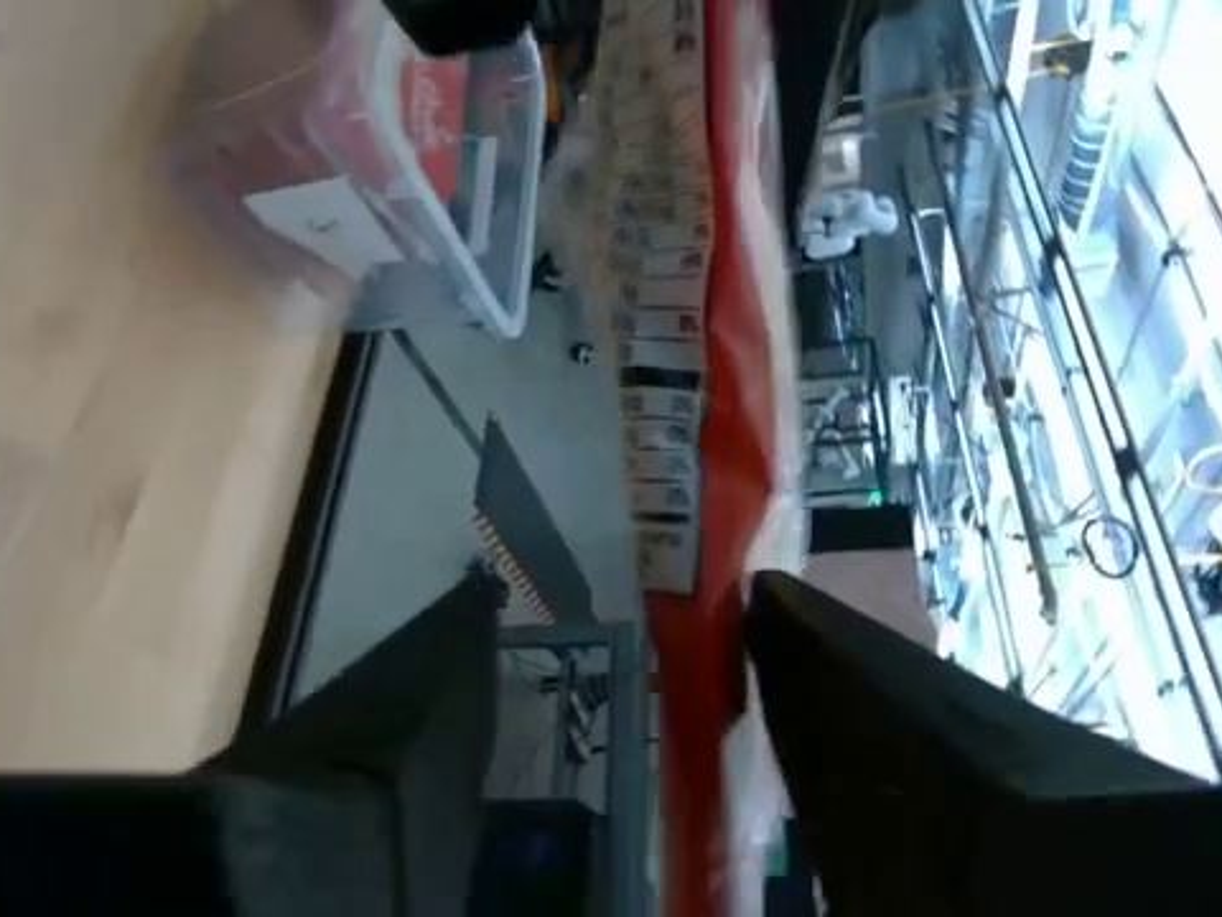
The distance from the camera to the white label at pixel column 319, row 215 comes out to 42cm.
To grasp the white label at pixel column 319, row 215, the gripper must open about 7cm.
